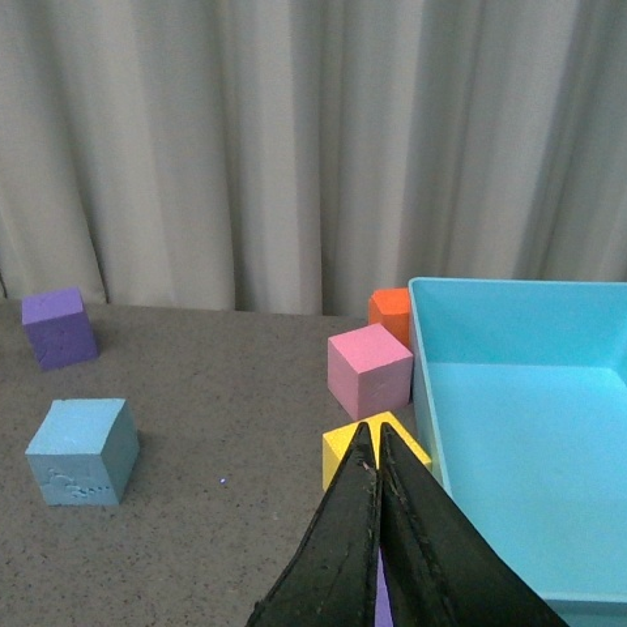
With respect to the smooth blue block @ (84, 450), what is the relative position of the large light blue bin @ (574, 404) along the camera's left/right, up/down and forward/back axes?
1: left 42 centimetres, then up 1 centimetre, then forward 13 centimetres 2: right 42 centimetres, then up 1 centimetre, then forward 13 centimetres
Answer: 2: right 42 centimetres, then up 1 centimetre, then forward 13 centimetres
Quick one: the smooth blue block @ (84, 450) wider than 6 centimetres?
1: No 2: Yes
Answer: 2: Yes
